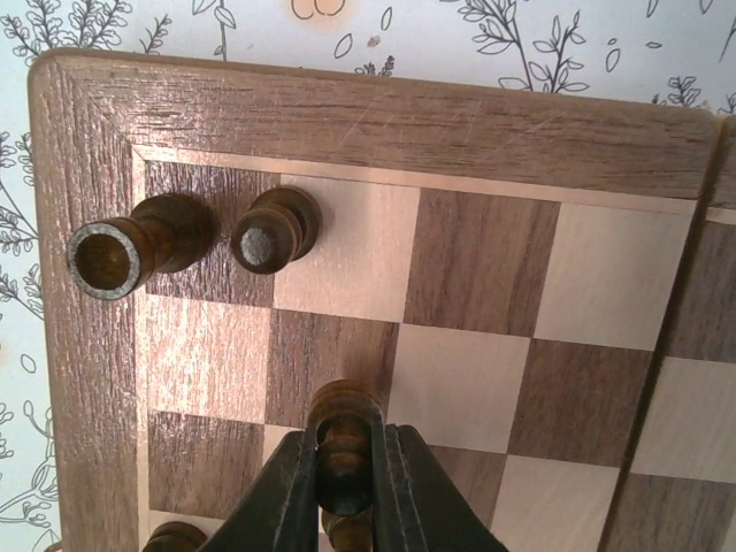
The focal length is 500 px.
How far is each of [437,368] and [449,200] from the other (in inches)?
1.53

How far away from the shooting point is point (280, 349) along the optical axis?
0.116 meters

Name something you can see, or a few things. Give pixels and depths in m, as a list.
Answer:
- pawn [273, 229]: 0.082 m
- rook [136, 244]: 0.079 m

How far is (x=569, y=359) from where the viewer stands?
0.377ft

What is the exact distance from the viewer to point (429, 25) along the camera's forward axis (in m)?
0.121

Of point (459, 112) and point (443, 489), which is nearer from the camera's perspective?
point (443, 489)

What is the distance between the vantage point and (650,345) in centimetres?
11.4

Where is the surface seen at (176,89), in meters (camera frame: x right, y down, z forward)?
(-0.040, -0.039, 0.101)

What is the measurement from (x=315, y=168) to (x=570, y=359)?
0.072 metres

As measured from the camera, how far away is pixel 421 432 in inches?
4.75

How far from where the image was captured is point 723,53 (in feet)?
0.401

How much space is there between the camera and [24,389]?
5.80 inches

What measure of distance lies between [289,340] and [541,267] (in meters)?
0.059

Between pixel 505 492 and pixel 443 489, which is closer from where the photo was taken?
pixel 443 489

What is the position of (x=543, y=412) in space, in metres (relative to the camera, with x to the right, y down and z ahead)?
(0.041, 0.032, 0.118)

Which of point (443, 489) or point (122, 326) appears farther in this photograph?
point (122, 326)

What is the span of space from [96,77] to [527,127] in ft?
0.297

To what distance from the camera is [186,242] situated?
3.94 inches
